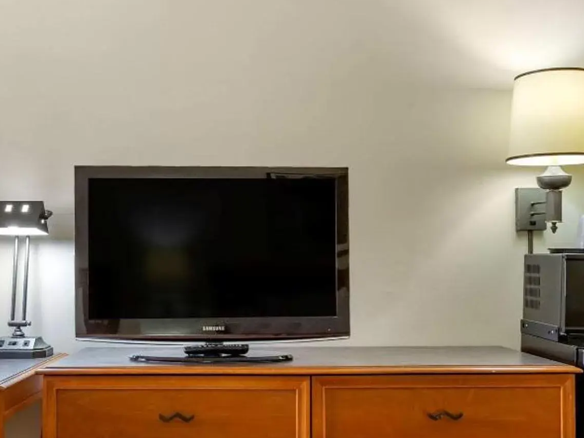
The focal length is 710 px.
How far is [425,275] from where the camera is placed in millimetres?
2737

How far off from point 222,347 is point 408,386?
629 mm

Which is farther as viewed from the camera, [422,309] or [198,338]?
[422,309]

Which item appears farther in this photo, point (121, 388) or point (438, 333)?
point (438, 333)

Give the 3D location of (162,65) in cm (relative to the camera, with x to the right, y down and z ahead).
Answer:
(-49, -56, 271)

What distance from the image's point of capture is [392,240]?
2740 mm

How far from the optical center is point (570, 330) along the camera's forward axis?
223 cm

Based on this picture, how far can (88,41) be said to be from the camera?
2699 millimetres

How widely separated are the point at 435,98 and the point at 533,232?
630 millimetres

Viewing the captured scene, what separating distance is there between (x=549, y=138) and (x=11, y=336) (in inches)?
78.4

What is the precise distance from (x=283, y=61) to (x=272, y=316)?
100cm

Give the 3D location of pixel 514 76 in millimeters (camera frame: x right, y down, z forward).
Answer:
(833, -524, 2830)

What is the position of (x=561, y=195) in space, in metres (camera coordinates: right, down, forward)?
(1.00, -0.08, 2.76)

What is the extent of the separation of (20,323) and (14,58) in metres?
0.99

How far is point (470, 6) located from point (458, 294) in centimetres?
109

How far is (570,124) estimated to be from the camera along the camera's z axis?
2.53 metres

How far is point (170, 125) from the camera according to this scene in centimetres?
270

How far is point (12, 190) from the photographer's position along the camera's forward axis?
2630mm

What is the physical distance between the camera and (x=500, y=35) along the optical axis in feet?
9.32

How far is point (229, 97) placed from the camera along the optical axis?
2724mm
